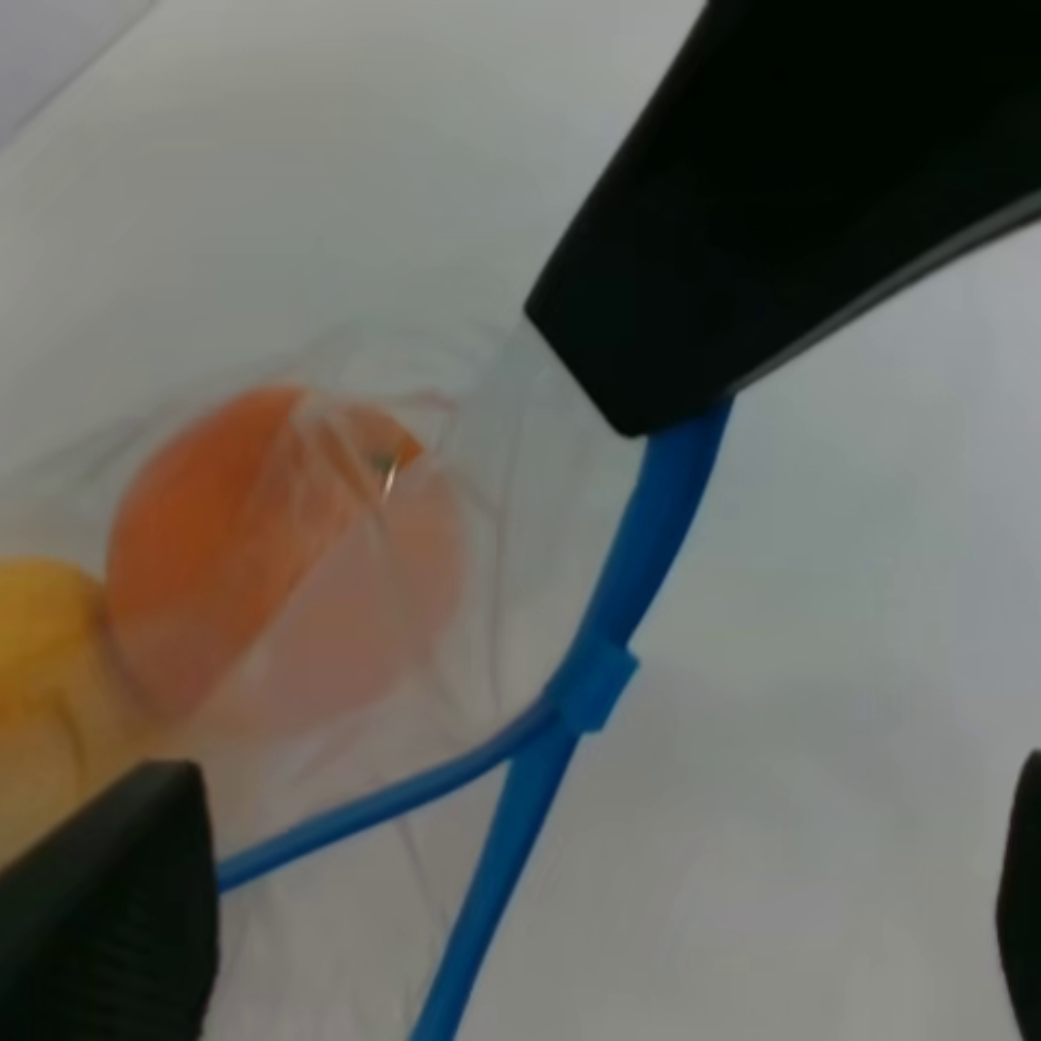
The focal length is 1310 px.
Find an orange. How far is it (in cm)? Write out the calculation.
Location: (289, 554)
Edge pixels: (109, 554), (463, 554)
Span in the image = 463 - 109 = 354 px
Real span ≈ 9.5 cm
Distance = focal length · real span / span in the image = 1310 · 9.5 / 354 = 35.2 cm
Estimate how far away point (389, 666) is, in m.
0.343
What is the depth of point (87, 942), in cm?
9.5
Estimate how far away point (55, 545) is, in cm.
36.4
